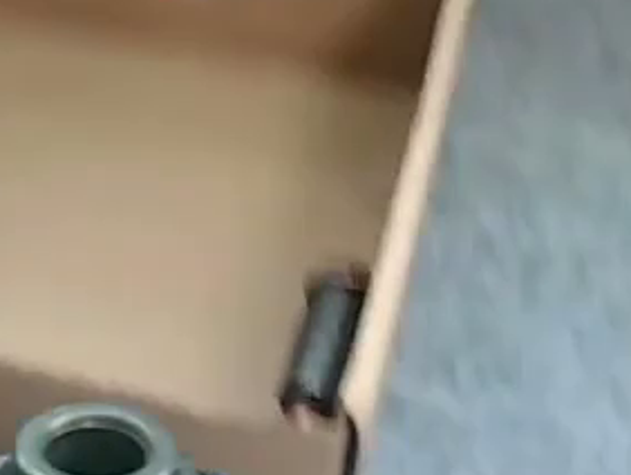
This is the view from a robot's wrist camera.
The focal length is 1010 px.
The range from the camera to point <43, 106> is 0.352 m.
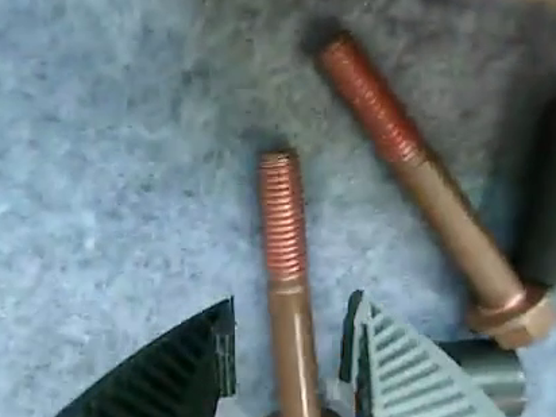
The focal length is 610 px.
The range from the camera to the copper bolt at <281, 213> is 0.119 m.
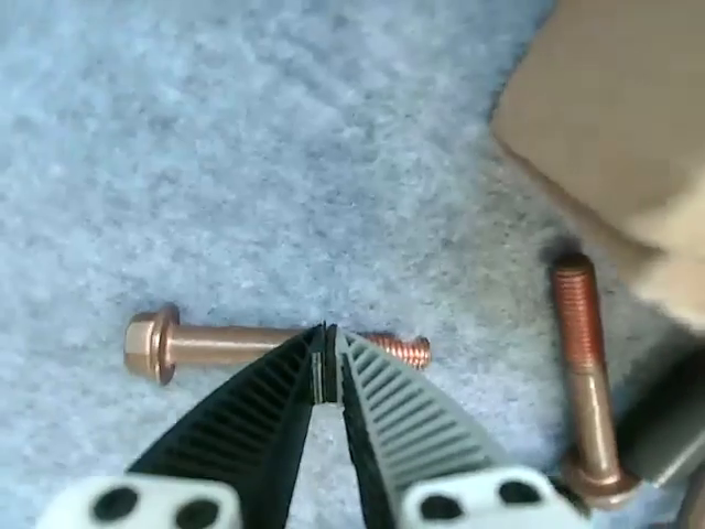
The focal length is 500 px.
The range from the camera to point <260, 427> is 0.093 m.
